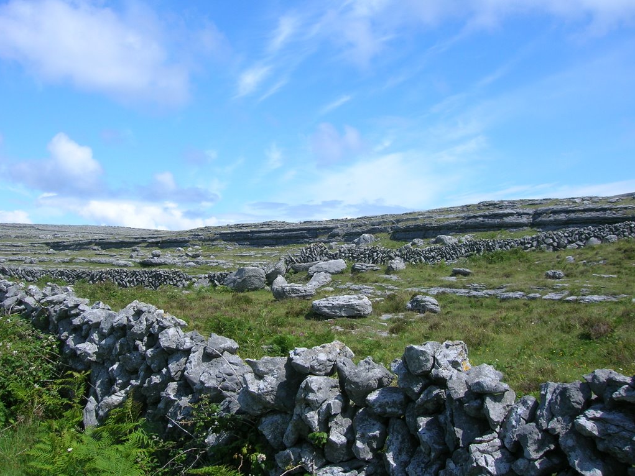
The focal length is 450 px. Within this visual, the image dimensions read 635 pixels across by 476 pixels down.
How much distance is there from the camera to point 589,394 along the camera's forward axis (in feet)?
16.1

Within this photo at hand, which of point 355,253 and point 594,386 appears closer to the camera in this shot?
point 594,386

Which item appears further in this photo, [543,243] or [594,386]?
[543,243]

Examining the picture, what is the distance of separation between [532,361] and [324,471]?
7.34m

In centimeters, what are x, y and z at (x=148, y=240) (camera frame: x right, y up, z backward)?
(-2680, -46, -7179)

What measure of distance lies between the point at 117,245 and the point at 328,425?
2866 inches

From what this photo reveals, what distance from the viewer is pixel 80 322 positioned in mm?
13229

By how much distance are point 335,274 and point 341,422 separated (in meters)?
25.1

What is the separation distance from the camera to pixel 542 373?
9956 millimetres

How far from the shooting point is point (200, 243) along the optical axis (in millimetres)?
71675

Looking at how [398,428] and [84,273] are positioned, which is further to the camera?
[84,273]

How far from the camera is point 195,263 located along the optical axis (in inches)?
1700

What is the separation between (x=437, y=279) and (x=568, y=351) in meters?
15.0

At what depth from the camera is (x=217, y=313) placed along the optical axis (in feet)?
62.0

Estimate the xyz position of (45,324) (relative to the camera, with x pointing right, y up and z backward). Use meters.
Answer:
(-9.33, -2.98, -15.56)

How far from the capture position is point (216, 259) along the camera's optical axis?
47180mm

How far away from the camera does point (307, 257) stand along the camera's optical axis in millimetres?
36249

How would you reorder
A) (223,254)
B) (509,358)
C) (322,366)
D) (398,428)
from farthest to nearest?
(223,254) → (509,358) → (322,366) → (398,428)

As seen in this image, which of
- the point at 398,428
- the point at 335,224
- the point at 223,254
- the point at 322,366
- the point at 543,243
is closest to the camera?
the point at 398,428

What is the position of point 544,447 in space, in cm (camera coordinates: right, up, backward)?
(239, -221, -477)

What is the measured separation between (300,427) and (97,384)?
6919 millimetres

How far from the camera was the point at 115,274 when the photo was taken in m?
36.3

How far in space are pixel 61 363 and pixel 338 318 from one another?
10.2 m
